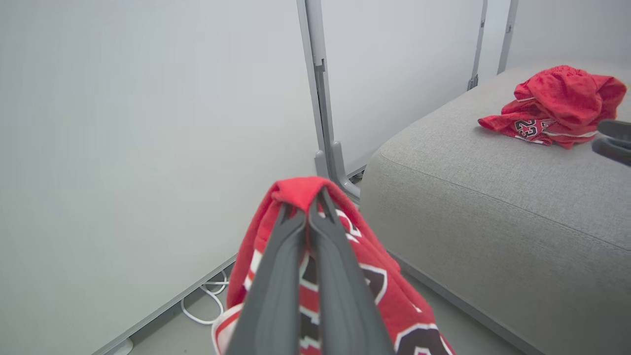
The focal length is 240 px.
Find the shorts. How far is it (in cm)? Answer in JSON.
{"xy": [557, 106], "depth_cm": 35.5}
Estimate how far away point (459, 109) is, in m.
0.594
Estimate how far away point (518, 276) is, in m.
0.334
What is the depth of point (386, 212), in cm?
51.2
